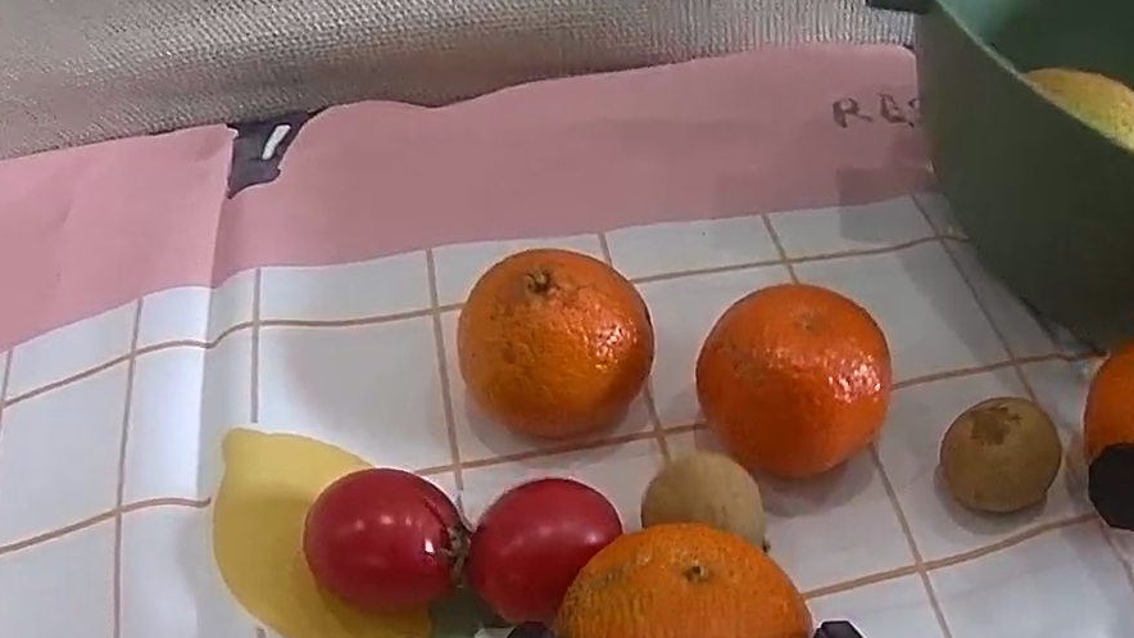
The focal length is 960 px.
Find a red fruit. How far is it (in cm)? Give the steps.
Location: (543, 530)
Endpoints: (486, 603), (585, 485)
Apparent size = √((585 − 486)² + (603 − 485)²) = 154 px
Actual size ≈ 3.1 cm
Distance = focal length × actual size / apparent size = 960 × 3.1 / 154 = 19.3 cm
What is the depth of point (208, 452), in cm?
21.2
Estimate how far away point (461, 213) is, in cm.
27.2
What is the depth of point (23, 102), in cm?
29.7
